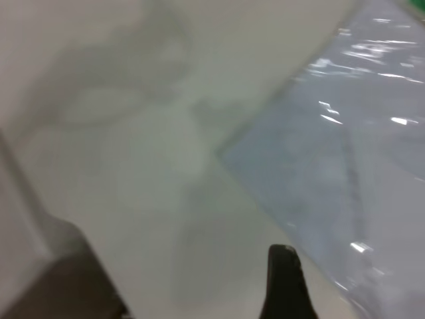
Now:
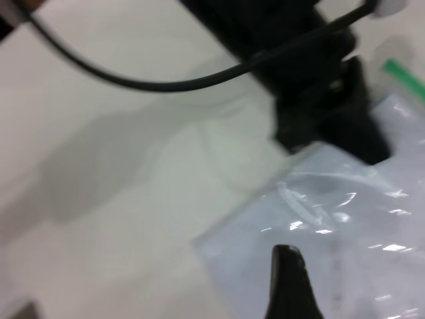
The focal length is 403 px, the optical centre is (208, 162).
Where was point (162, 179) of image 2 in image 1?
[177, 104]
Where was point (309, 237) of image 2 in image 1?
[317, 131]
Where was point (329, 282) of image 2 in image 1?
[337, 163]
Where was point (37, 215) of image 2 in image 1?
[61, 151]
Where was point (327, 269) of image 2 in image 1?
[335, 153]
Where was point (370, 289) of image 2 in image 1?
[373, 163]
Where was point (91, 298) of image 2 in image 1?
[125, 211]
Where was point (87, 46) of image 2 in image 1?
out of view
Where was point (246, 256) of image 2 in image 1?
[263, 155]
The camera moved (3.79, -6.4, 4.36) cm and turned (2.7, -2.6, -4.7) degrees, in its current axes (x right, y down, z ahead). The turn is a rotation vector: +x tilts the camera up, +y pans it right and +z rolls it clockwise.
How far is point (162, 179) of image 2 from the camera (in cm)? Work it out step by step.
Match in image 1: (177, 104)
Lens distortion: small
Without the rotation = (177, 104) rotated by (-2.7, 2.6, 4.7) degrees = (199, 122)
Shift in y = 122 − 179 = -57 px
Pixels from centre = 122 − 162 = -40 px
Depth = (focal length × move down − pixels from centre × move ahead) / shift = (403 × (-6.4) − (-40) × 4.36) / (-57) = (-2579.2 − (-174.4)) / (-57) = -2404.8 / (-57) = 42.2 cm
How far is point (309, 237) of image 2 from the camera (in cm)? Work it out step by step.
Match in image 1: (317, 131)
Lens distortion: small
Without the rotation = (317, 131) rotated by (-2.7, 2.6, 4.7) degrees = (338, 160)
Shift in y = 160 − 237 = -77 px
Pixels from centre = 160 − 162 = -2 px
Depth = (focal length × move down − pixels from centre × move ahead) / shift = (403 × (-6.4) − (-2) × 4.36) / (-77) = (-2579.2 − (-8.72)) / (-77) = -2570.48 / (-77) = 33.4 cm
